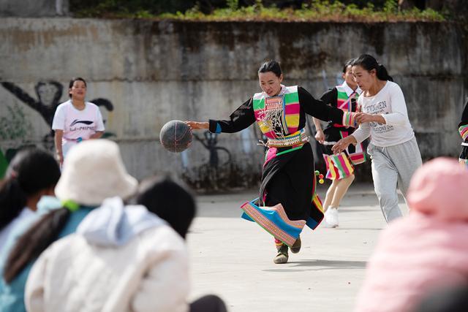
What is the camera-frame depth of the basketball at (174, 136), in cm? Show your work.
Edge pixels: (159, 136), (192, 136)
True span across the line of sight ≈ 31.1 cm
Span in the image = 192 − 159 = 33 px
Focal length ≈ 1690 px
Depth = focal length × true span / span in the image = 1690 × 31.1 / 33 = 1592.7 cm
